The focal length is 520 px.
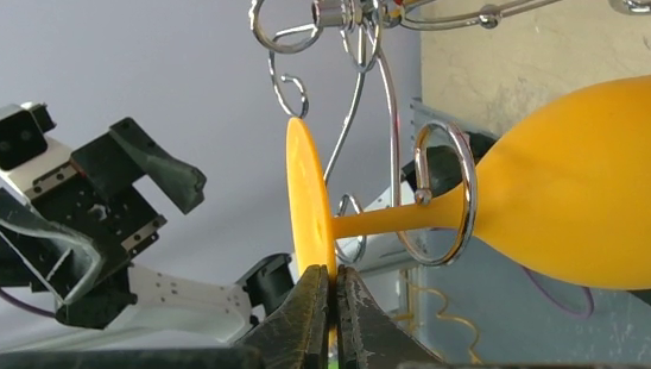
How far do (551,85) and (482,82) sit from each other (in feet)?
0.452

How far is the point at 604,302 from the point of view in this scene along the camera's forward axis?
55.9cm

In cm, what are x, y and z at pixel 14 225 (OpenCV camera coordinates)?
(-22.7, 3.0, 38.2)

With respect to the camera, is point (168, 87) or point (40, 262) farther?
point (168, 87)

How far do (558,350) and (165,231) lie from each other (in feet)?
2.032

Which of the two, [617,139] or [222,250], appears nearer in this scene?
[617,139]

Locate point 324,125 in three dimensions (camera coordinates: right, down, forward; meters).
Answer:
(-0.001, -0.100, 0.882)

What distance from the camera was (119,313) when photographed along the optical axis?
0.555 m

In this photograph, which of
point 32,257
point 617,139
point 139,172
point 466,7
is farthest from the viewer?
point 466,7

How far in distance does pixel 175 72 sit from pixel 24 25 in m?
0.204

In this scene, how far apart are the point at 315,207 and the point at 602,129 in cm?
9.7

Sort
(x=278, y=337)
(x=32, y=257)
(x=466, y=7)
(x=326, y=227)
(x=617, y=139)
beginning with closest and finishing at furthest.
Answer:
(x=278, y=337) < (x=326, y=227) < (x=617, y=139) < (x=32, y=257) < (x=466, y=7)

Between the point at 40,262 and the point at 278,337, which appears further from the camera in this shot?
the point at 40,262

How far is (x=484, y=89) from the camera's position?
0.700 metres

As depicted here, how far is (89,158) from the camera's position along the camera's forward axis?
1.446 feet

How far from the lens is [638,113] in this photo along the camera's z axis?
0.164 metres

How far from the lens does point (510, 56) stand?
0.633m

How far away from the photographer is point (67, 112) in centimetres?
76.3

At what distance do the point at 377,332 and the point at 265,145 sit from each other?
0.787 m

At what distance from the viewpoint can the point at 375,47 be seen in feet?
0.721

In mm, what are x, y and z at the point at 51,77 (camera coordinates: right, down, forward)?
(-389, -151, 741)

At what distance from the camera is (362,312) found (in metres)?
0.101

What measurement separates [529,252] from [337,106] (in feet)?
2.374
